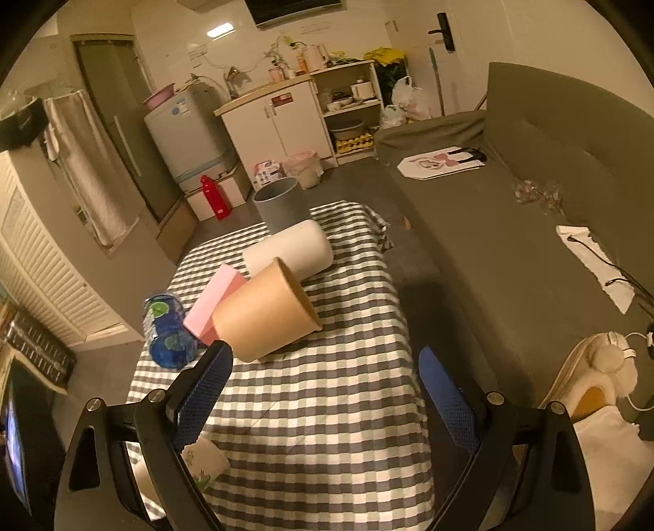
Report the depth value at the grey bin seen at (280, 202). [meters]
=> 0.319 m.
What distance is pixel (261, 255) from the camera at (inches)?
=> 11.4 in.
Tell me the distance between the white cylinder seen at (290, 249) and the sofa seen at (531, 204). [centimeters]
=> 77.0 cm.
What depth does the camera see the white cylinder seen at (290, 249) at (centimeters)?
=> 29.2 cm.
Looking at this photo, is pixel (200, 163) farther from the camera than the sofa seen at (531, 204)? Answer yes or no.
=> Yes.
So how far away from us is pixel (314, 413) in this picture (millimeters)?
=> 205 mm.
